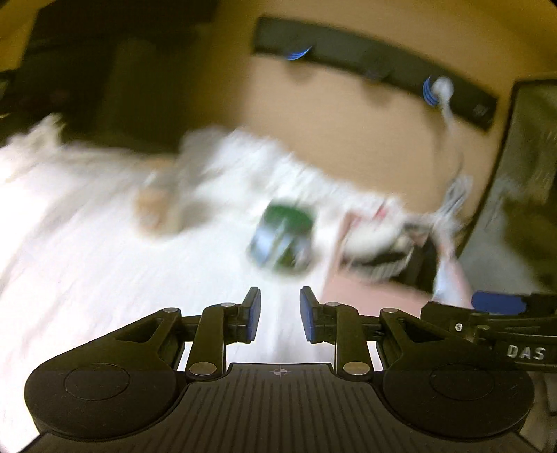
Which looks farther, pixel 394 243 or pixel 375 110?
pixel 375 110

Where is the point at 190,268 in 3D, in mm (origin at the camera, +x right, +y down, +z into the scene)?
(-109, 48, 308)

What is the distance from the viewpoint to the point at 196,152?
44.4cm

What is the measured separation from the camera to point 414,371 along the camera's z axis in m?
0.054

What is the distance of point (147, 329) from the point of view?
78mm

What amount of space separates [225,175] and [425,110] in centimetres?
39.0

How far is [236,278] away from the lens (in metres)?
0.312

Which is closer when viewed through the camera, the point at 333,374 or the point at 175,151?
the point at 333,374

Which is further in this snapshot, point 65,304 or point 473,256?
point 473,256

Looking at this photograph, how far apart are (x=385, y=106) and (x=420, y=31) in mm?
179

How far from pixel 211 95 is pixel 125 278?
0.379m

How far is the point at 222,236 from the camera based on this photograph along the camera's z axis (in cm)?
38.4

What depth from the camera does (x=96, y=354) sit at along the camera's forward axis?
0.055 meters

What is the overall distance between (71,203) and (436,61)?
66.7 cm

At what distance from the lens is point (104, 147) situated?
0.402 meters

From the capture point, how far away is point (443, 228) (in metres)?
0.422

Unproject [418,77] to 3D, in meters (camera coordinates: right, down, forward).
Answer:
(0.248, -0.268, 0.353)

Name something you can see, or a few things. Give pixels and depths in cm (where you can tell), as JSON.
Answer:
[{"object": "white bedding", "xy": [80, 251], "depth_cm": 26.9}, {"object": "tan wall", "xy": [348, 122], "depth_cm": 43.5}, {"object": "white cable", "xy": [449, 115]}]
